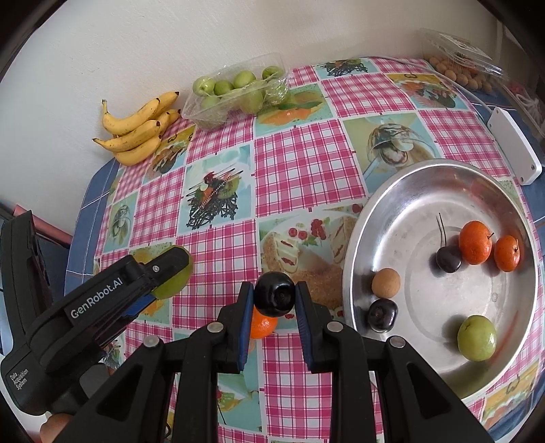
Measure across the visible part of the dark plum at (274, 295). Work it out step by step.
Real span ~ 2.8 cm
Edge pixels: (274, 271), (274, 317)
Span in the image = 317 - 271 = 46 px
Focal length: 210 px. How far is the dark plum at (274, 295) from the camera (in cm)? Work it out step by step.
Depth = focal length * real span / span in the image = 210 * 2.8 / 46 = 12.8 cm
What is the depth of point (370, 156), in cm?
21.4
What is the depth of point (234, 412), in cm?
16.8
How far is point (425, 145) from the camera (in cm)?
19.2
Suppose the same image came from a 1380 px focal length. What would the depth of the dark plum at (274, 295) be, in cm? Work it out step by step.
Depth = focal length * real span / span in the image = 1380 * 2.8 / 46 = 84.0 cm
